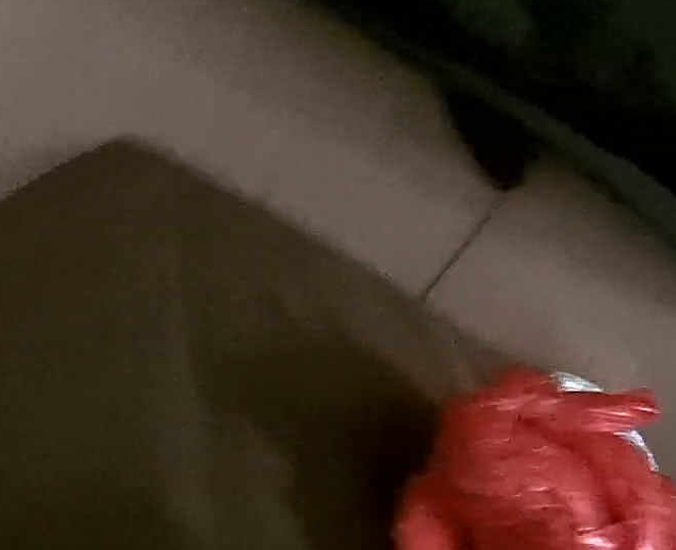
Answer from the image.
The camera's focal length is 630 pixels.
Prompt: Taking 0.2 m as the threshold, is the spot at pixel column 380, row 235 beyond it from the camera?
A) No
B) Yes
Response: B

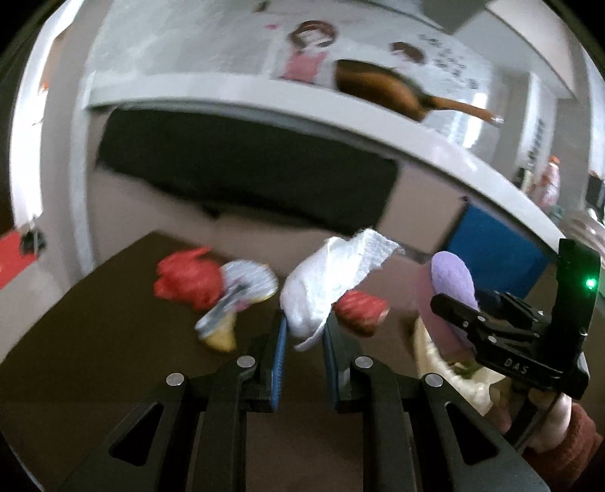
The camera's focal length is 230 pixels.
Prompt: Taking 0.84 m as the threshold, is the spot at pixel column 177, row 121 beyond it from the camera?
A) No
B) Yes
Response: A

